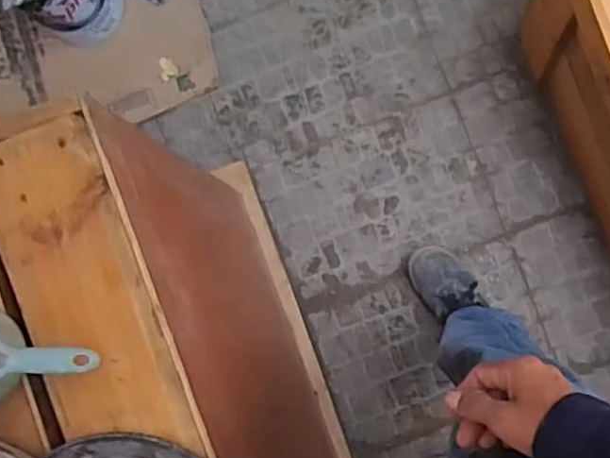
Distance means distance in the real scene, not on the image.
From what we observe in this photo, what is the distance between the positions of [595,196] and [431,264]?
32.9cm

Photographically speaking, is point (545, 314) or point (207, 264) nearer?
point (207, 264)

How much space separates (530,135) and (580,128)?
0.400ft

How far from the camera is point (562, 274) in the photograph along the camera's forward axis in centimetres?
125.8

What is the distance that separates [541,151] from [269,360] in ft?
2.155

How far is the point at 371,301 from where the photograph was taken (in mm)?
1330

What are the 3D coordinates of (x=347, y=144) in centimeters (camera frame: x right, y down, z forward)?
(8.8, -16.4, 137.5)

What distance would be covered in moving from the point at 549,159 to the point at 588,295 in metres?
0.270

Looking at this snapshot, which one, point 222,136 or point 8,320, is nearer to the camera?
point 8,320

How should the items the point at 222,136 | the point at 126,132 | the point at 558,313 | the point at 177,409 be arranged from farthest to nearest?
1. the point at 222,136
2. the point at 558,313
3. the point at 126,132
4. the point at 177,409

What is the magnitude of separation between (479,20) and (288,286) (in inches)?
24.97

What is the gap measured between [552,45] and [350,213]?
1.569ft

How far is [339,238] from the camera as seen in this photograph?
4.460 feet

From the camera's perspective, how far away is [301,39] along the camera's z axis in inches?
55.99

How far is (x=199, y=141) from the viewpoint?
143.3cm

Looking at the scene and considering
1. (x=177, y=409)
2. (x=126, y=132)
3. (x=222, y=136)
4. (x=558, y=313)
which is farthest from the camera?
(x=222, y=136)

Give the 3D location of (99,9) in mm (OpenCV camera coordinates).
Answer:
(-374, -404, 1408)

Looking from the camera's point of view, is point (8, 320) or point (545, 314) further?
point (545, 314)

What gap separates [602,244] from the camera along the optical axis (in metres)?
1.234

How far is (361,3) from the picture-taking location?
1395mm

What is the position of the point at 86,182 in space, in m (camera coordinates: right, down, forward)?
(-0.231, -0.047, 0.795)

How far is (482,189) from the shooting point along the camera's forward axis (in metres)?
1.318

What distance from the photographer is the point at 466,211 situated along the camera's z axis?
1.320 metres
